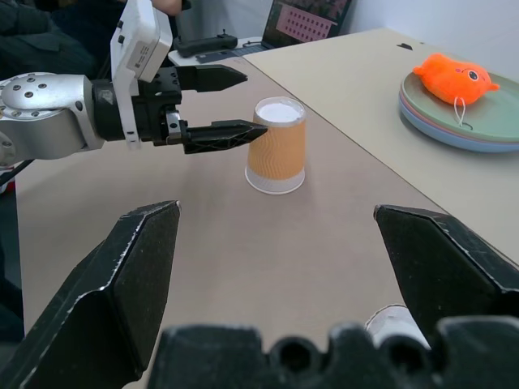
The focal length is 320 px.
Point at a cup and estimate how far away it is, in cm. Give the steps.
Pixel: (274, 170)
Opposite edges: (274, 194), (277, 97)
Size in pixels = sqrt((277 - 274)^2 + (194 - 97)^2) = 97 px
Actual size ≈ 10.3 cm
Distance from the camera = focal length * actual size / size in pixels = 320 * 10.3 / 97 = 34.0 cm
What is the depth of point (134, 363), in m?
0.067
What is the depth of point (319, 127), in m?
0.460
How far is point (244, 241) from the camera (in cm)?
30.7
